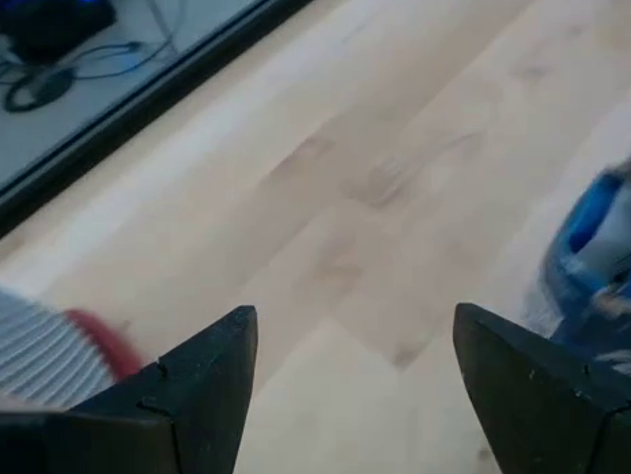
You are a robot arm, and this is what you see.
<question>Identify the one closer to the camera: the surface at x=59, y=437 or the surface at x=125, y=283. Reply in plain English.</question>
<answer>The surface at x=59, y=437 is closest.</answer>
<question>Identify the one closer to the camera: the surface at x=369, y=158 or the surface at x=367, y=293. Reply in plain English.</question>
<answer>The surface at x=367, y=293 is closest.</answer>
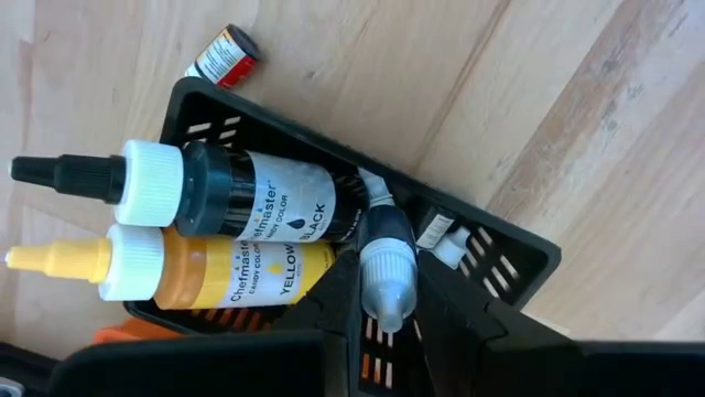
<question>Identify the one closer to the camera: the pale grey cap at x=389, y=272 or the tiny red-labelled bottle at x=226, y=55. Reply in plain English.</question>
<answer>The pale grey cap is closest.</answer>
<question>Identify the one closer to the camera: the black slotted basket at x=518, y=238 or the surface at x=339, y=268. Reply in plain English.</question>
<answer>The surface at x=339, y=268 is closest.</answer>
